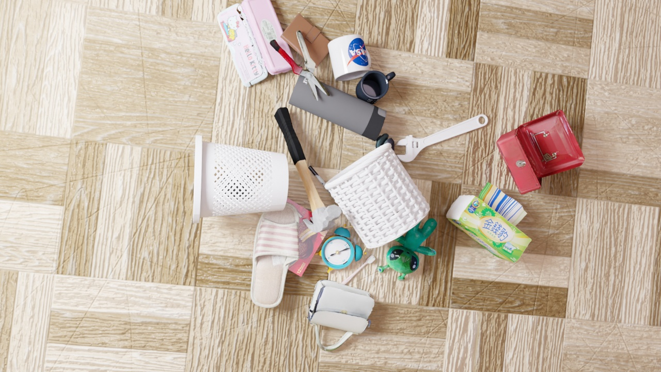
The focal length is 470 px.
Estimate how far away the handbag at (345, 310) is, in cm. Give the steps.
Edge pixels: (329, 280), (329, 351)
Physical span ≈ 17.8 cm
Apparent span = 351 - 280 = 71 px
Distance = focal length × physical span / apparent span = 470 × 17.8 / 71 = 117.8 cm
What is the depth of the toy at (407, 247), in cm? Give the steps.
Edge pixels: (377, 269), (436, 223)
Physical span ≈ 19.5 cm
Apparent span = √((436 - 377)² + (269 - 223)²) = 75 px
Distance = focal length × physical span / apparent span = 470 × 19.5 / 75 = 122.2 cm
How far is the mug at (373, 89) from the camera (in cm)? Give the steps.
Edge pixels: (356, 96), (395, 73)
Physical span ≈ 11.5 cm
Apparent span = √((395 - 356)² + (96 - 73)²) = 45 px
Distance = focal length × physical span / apparent span = 470 × 11.5 / 45 = 120.1 cm
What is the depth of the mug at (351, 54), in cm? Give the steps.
Edge pixels: (344, 35), (354, 79)
Physical span ≈ 11.4 cm
Apparent span = √((354 - 344)² + (79 - 35)²) = 45 px
Distance = focal length × physical span / apparent span = 470 × 11.4 / 45 = 119.1 cm
